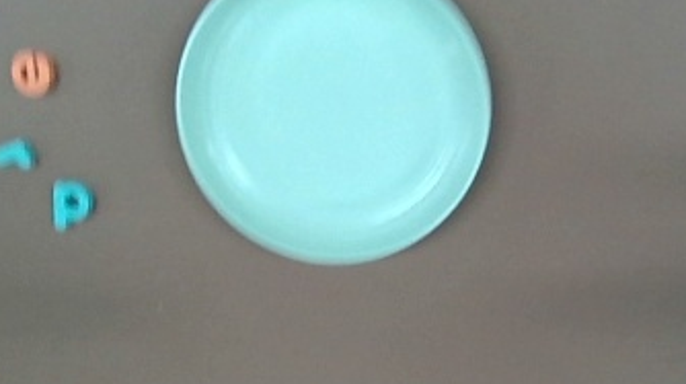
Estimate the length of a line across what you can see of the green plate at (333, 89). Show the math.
Real size: about 19.8 cm
Opposite edges: (177, 103), (489, 103)
Size in the image = 489 - 177 = 312 px
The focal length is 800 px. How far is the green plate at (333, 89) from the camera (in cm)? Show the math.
Distance from the camera = focal length * real size / size in the image = 800 * 19.8 / 312 = 50.8 cm
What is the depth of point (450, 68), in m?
0.508
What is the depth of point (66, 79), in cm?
52.5
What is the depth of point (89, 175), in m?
0.547
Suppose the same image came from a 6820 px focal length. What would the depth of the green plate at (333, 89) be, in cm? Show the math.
Distance from the camera = focal length * real size / size in the image = 6820 * 19.8 / 312 = 432.8 cm
